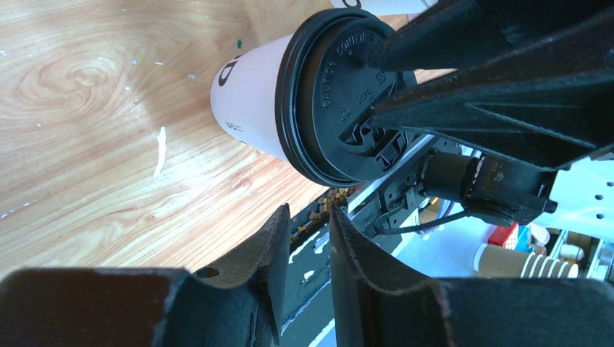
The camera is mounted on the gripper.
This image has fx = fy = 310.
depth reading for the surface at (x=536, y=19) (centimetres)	11.7
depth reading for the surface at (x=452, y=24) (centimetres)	11.9
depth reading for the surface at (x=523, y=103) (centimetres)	10.8
